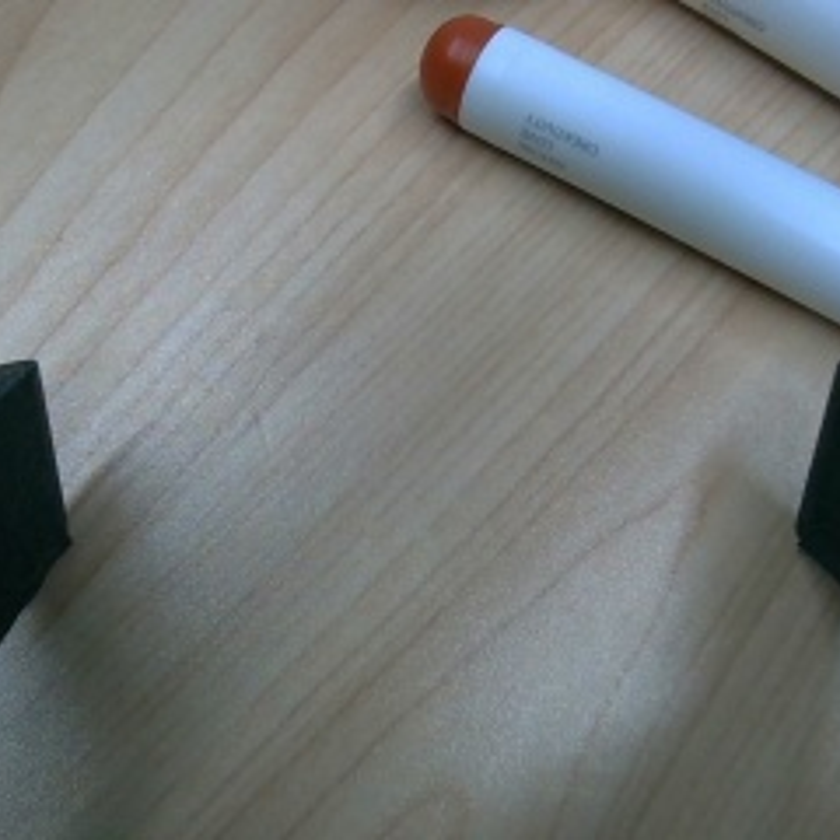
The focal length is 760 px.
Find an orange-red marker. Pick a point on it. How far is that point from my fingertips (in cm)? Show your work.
Where the fingertips would meet: pixel (454, 463), depth ~ 11.2 cm
Orange-red marker: pixel (764, 218), depth ~ 9.7 cm
Ahead = object depth - fingertip depth = 9.7 - 11.2 = -1.5 cm
Right of the fingertips ~ 3.9 cm
Down from the fingertips ~ -3.2 cm
Total distance = sqrt(ahead**2 + right**2 + down**2) = sqrt((-1.5)**2 + 3.9**2 + (-3.2)**2) = 5.3 cm
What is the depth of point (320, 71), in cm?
12.1
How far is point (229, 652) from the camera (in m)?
0.09
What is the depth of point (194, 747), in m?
0.09
